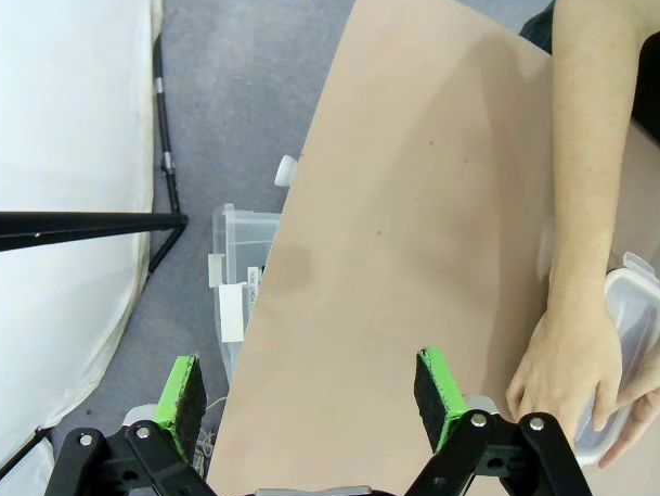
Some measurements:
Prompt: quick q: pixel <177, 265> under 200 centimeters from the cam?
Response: yes

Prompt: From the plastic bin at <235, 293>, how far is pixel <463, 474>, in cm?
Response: Straight line: 84.1 centimeters.

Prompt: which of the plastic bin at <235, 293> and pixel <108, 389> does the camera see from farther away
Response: Pixel <108, 389>, I'd say.

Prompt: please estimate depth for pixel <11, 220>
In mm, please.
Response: Roughly 291 millimeters from the viewpoint.

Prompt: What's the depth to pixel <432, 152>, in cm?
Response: Roughly 30.3 centimeters from the viewpoint.

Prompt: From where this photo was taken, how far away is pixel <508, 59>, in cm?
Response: It's 30.5 centimeters away.

